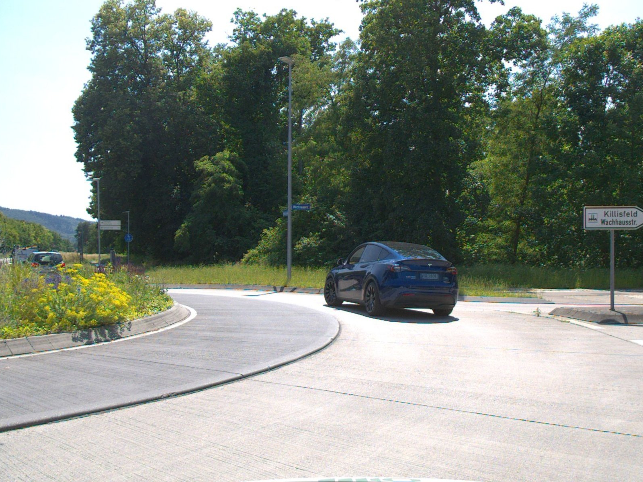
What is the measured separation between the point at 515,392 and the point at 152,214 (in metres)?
50.1

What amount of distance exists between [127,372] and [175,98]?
1947 inches

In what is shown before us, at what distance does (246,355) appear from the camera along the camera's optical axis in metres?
8.27

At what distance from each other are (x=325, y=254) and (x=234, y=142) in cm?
2965

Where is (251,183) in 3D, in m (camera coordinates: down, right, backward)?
(-4.70, -5.97, -55.66)

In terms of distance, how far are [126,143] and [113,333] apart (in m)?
43.3

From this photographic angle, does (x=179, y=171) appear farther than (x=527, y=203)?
Yes

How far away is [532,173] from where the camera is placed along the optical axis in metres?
33.7

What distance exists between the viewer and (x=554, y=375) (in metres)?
7.89

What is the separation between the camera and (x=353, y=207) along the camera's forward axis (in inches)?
1483

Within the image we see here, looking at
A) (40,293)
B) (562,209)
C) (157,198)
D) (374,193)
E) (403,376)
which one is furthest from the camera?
(157,198)

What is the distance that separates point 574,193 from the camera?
1299 inches

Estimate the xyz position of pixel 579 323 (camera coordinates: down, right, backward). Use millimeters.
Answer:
(1638, 5338, -13311)

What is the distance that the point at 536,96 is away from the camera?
37298 millimetres

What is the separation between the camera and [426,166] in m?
32.4

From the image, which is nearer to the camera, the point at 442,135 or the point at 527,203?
the point at 442,135

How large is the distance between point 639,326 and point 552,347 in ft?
13.3

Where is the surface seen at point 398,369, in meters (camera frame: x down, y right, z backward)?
(1.50, 0.94, -7.97)

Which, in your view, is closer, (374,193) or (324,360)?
(324,360)

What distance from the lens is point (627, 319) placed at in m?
13.7

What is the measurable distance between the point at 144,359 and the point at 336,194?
32.0m

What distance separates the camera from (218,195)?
47.4 metres

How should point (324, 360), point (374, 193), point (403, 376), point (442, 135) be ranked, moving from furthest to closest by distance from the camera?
point (374, 193) > point (442, 135) > point (324, 360) > point (403, 376)
